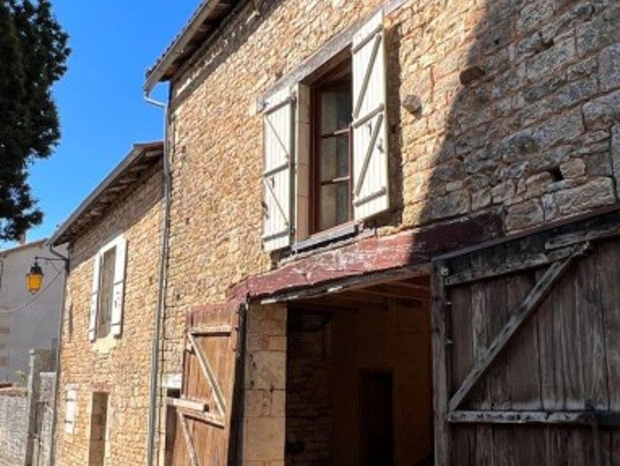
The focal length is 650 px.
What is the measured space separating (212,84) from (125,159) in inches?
101

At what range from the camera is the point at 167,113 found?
29.6 ft

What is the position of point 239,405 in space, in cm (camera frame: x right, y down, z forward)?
(-66, 160, 605)

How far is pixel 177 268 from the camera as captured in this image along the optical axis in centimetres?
801

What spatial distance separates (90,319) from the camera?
11634 mm

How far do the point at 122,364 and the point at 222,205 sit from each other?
390 centimetres

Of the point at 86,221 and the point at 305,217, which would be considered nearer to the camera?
the point at 305,217

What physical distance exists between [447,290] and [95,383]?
8595mm

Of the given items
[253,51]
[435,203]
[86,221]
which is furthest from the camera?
[86,221]

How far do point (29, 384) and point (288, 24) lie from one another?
43.4ft

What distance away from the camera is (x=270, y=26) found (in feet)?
21.7

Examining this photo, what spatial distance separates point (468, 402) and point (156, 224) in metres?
6.31

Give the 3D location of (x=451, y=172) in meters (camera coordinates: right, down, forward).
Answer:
(0.89, -0.38, 4.12)

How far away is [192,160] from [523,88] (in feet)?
16.8

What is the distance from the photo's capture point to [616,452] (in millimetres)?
2880

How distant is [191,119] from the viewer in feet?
27.3

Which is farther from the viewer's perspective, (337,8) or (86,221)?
(86,221)

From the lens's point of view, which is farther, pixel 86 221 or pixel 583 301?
pixel 86 221

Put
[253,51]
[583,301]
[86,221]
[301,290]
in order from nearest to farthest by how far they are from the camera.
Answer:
[583,301], [301,290], [253,51], [86,221]

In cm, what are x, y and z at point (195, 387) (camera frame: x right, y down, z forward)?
(-121, 163, 685)

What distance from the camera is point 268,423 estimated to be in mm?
6131

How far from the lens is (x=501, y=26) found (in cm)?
395

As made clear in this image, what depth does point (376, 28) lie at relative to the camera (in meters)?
4.86
